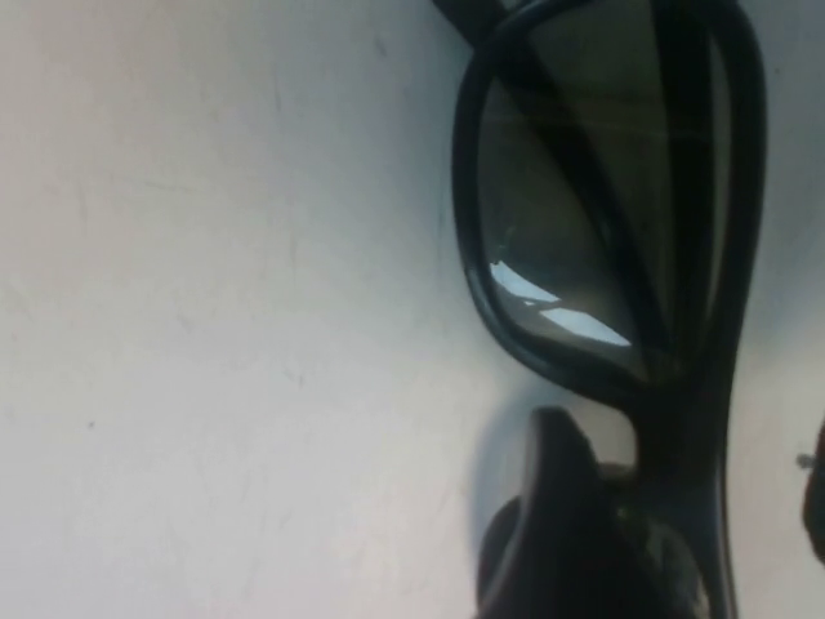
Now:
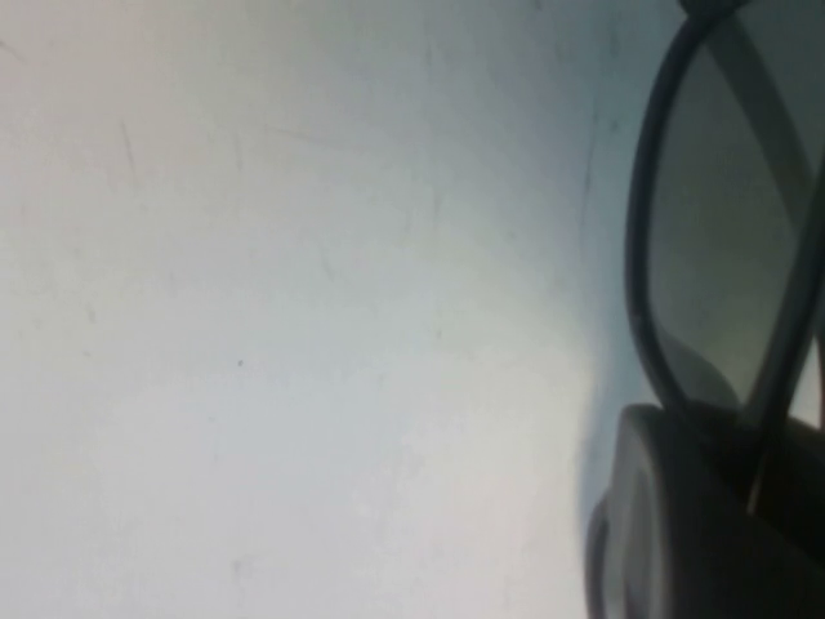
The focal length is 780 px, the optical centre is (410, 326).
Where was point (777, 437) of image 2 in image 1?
on the gripper
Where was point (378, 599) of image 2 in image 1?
out of view
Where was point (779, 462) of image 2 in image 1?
on the gripper
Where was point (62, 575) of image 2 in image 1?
out of view
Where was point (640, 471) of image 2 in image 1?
on the gripper
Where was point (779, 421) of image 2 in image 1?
on the gripper
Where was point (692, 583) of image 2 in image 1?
on the gripper
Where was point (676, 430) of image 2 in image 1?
on the gripper
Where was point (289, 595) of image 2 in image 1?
out of view
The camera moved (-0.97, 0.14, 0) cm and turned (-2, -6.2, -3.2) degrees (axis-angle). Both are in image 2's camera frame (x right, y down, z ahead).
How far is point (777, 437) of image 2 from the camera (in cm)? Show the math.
Match in image 1: it moves with the camera, so can't triangulate
Estimated depth ≈ 10.4 cm
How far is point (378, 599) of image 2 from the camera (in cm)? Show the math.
Match in image 1: out of view, so can't triangulate
Estimated depth ≈ 17.5 cm
